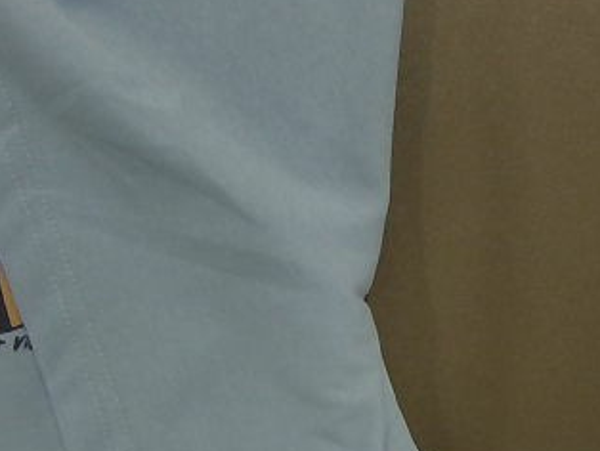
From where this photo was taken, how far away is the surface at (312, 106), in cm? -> 28.7 cm
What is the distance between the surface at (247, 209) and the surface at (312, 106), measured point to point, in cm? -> 3.9 cm
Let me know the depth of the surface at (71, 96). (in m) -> 0.293 m
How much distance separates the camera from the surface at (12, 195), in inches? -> 11.5 in
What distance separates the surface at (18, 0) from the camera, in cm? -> 29.6 cm
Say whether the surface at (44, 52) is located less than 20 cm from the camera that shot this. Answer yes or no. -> no
